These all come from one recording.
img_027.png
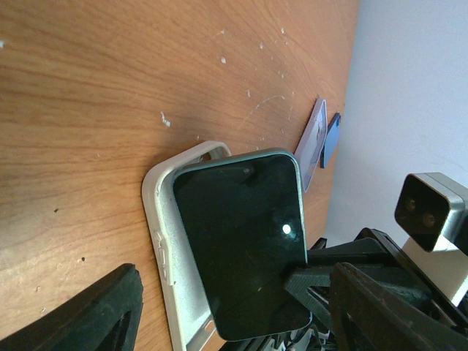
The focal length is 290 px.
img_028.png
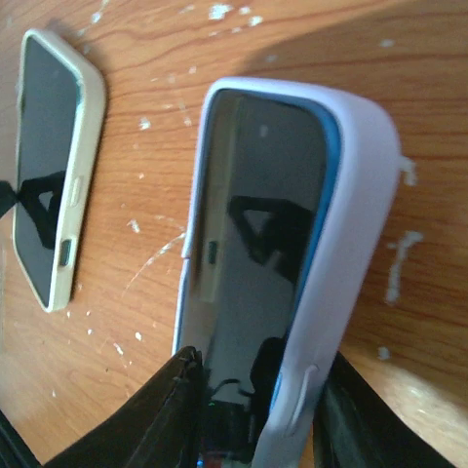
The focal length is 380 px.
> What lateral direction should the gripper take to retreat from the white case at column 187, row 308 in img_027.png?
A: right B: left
A
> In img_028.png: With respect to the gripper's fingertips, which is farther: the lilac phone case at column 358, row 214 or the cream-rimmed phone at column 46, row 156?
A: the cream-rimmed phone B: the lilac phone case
A
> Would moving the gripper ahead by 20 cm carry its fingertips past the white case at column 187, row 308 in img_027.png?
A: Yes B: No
A
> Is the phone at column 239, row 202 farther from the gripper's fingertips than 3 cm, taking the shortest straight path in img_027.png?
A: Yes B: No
A
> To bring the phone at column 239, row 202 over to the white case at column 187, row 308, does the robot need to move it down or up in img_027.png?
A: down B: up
A
